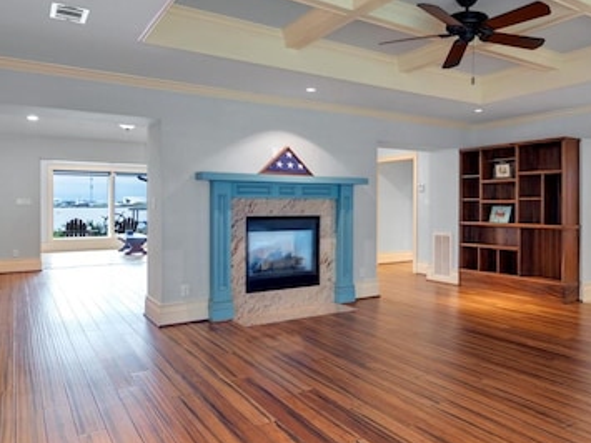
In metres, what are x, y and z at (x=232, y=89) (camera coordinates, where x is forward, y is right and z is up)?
(5.74, -0.66, 1.47)

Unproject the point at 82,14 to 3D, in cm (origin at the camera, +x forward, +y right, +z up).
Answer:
(370, -141, 142)

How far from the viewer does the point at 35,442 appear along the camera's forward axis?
10.1 ft

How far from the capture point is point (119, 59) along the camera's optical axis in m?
4.75

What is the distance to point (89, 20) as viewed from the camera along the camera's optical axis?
3.82m

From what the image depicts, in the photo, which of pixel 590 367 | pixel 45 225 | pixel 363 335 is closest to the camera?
pixel 590 367

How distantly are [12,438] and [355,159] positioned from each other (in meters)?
4.69

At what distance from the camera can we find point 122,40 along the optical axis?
13.9 feet

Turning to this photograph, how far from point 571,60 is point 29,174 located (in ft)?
32.3

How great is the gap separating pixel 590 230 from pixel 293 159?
161 inches

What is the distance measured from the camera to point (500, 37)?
364cm

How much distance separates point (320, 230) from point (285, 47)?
2458mm

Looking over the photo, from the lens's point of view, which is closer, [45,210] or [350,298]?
[350,298]

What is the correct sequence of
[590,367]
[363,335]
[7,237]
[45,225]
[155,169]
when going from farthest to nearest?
[45,225] → [7,237] → [155,169] → [363,335] → [590,367]

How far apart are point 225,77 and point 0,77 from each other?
1.92 metres

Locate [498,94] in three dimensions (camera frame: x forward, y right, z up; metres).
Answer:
(5.76, 2.48, 1.56)

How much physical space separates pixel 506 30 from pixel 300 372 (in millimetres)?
3374

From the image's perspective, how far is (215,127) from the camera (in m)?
5.82

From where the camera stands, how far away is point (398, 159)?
10162mm

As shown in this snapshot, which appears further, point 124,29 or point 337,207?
point 337,207

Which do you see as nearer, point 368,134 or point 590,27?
point 590,27

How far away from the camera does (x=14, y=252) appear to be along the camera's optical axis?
10.5 meters

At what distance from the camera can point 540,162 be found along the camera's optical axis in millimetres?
6711
